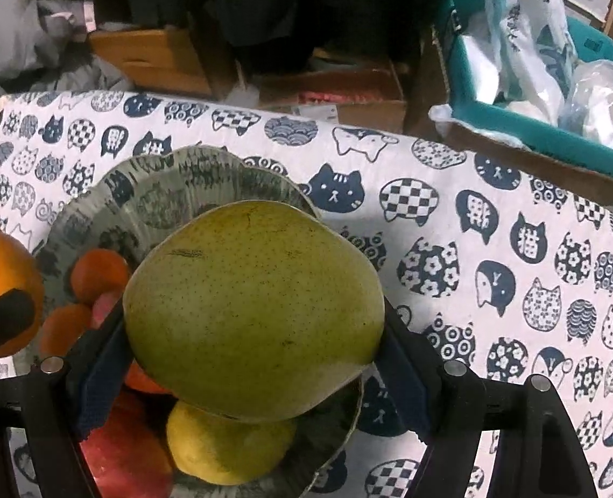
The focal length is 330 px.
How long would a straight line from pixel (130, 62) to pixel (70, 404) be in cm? 82.7 cm.
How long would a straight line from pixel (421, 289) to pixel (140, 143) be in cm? 24.6 cm.
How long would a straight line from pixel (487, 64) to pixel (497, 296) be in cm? 30.3 cm.
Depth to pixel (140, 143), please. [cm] 24.9 cm.
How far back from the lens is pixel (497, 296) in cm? 19.4 cm.
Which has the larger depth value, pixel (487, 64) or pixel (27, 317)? Pixel (487, 64).
